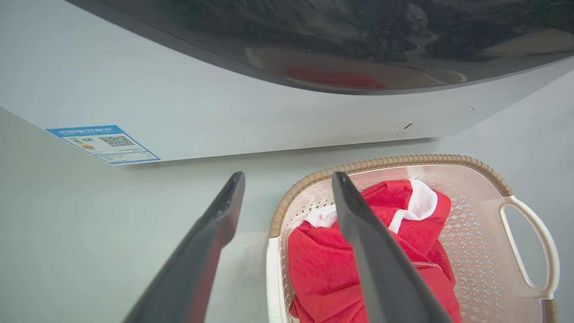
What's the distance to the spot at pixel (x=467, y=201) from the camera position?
27.4 centimeters or so.
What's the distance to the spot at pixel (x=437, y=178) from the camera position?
28.5 centimeters or so.
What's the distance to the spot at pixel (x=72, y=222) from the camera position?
29.7 centimeters or so.
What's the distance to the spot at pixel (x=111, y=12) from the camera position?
10.5 centimeters or so.
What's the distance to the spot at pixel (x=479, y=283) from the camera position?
26.4 centimeters or so.
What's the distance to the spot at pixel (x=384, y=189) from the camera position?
28.2 centimeters or so.
